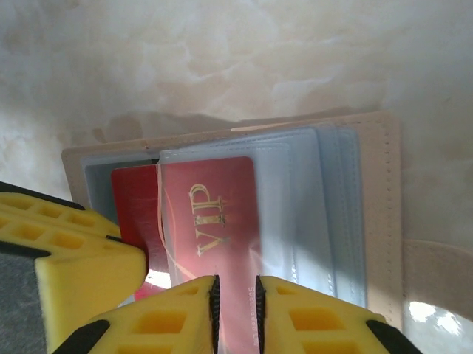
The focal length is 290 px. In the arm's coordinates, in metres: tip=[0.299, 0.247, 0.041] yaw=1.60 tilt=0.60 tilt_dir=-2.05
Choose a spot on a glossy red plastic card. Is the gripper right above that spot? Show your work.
Glossy red plastic card: pixel (211, 221)
Spot straight below the gripper: (266, 263)
Error right in the image ≈ -0.020 m
Error up in the image ≈ 0.016 m
Image right, in the arm's axes = (cos(yaw), sin(yaw)) = (cos(1.60), sin(1.60)) = (-0.029, 1.000)
Image up, in the arm's axes = (-sin(yaw), cos(yaw)) = (-1.000, -0.029)
Move = error right · image right + error up · image up = -0.020 · (-0.029, 1.000) + 0.016 · (-1.000, -0.029) = (-0.015, -0.020) m
Target = tip + move = (0.299, 0.247) + (-0.015, -0.020) = (0.284, 0.227) m
Length of the move = √((-0.015)² + (-0.020)²) = 0.025 m
Lined up (within 0.02 m)? 0.025 ≥ 0.02, so no
